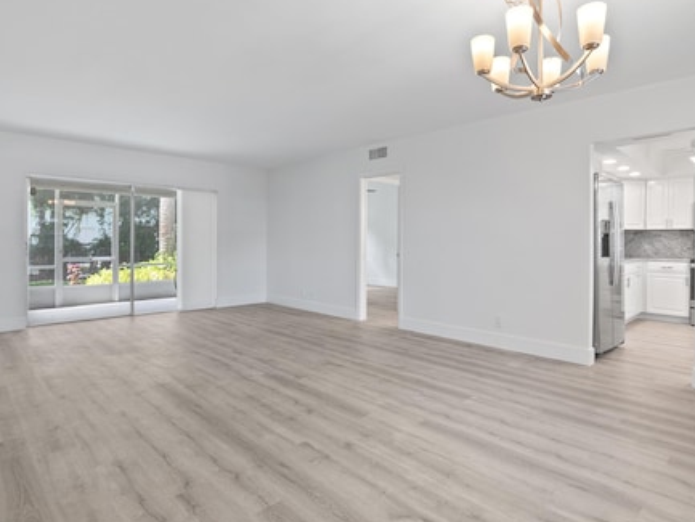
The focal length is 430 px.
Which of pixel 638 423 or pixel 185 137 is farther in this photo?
pixel 185 137

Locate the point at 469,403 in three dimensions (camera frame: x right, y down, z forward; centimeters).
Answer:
(97, 112, 335)

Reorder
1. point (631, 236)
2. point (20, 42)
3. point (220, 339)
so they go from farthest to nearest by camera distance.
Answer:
point (631, 236) > point (220, 339) > point (20, 42)

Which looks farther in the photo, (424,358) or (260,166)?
(260,166)

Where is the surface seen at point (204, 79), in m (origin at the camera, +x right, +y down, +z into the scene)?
(-1.28, -1.67, 4.09)

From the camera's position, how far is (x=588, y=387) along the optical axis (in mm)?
3584

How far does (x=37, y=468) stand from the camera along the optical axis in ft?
8.87

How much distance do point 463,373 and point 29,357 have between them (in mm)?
4713

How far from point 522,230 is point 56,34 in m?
4.48

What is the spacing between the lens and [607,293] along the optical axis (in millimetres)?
4426

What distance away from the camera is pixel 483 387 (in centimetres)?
370

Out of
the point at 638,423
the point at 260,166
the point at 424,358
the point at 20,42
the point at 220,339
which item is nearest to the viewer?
the point at 638,423

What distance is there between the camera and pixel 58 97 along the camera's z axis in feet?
15.8

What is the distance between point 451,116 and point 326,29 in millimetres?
2403

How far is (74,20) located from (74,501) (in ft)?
9.62

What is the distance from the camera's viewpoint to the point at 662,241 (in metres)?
6.75

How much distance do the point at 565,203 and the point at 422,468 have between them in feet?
10.5

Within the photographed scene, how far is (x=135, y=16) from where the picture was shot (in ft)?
9.79

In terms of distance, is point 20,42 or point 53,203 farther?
point 53,203

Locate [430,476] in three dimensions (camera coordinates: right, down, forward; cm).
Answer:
(47, 117, 236)

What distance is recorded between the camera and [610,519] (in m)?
1.90

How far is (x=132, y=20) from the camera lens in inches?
119

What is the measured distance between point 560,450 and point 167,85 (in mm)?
4483
